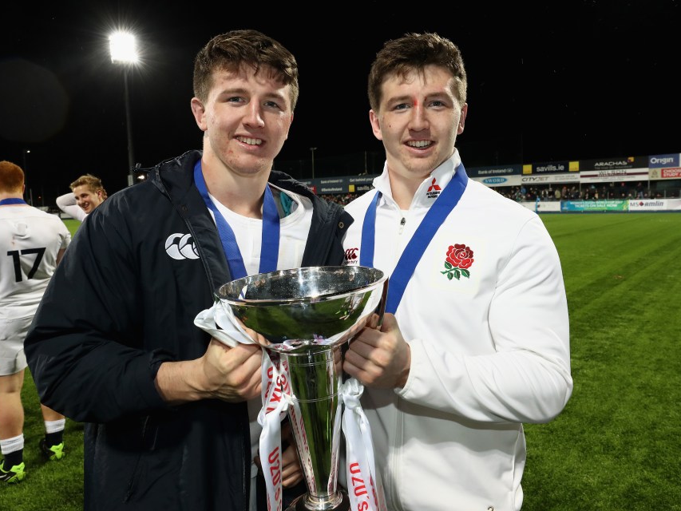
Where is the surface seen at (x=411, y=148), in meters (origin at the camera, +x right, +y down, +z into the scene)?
(0.29, -0.44, 1.98)

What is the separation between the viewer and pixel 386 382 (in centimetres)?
142

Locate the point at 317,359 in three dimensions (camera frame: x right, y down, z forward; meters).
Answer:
(-0.06, 0.28, 1.29)

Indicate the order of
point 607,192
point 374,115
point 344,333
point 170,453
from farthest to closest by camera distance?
1. point 607,192
2. point 374,115
3. point 170,453
4. point 344,333

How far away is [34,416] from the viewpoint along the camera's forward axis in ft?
15.4

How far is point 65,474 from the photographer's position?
11.9 ft

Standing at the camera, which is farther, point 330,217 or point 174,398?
point 330,217

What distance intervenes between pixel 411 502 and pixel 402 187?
1207mm

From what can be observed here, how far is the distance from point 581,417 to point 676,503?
1245 mm

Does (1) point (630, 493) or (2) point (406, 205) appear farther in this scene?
(1) point (630, 493)

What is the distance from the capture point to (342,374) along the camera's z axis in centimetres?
149

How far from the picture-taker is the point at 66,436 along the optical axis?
13.9 feet

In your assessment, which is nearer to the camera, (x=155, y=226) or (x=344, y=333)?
(x=344, y=333)

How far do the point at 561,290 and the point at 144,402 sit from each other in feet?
4.59

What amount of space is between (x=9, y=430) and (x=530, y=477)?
3.87 m

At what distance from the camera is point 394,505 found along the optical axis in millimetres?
1747

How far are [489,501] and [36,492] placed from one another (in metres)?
3.31

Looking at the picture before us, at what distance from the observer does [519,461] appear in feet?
5.95

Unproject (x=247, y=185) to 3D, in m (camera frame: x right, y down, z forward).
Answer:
(-0.36, -0.27, 1.86)

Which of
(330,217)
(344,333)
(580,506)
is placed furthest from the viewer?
(580,506)

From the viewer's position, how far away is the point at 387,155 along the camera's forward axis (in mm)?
2139

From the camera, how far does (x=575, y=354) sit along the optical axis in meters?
6.01

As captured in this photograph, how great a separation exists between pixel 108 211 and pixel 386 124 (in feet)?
3.73
